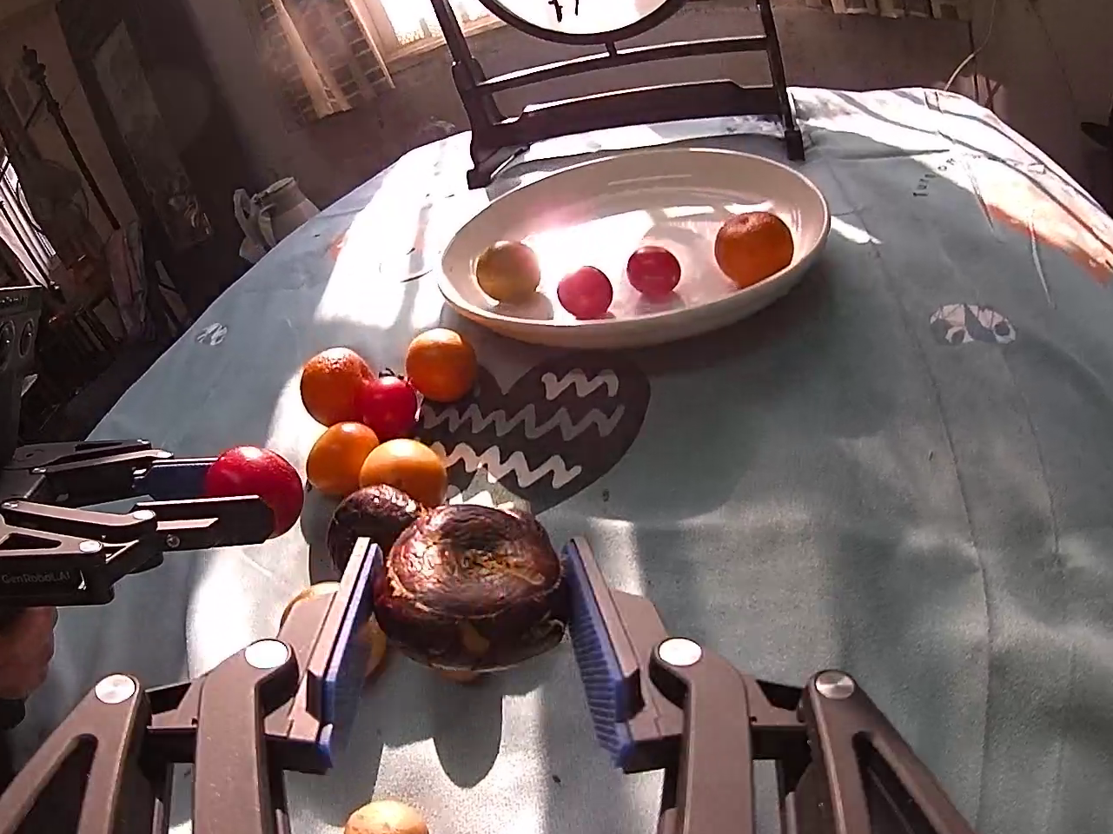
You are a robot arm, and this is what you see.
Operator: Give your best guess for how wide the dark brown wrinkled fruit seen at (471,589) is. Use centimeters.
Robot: Close to 3.8 cm.
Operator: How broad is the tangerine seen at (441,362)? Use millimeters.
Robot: About 41 mm across.
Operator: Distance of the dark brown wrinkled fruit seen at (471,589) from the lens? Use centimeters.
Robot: The camera is 10.0 cm from the dark brown wrinkled fruit seen at (471,589).
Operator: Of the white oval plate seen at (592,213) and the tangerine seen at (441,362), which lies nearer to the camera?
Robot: The tangerine is closest.
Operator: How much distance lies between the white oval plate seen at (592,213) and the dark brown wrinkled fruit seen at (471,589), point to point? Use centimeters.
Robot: 36.5 cm or so.
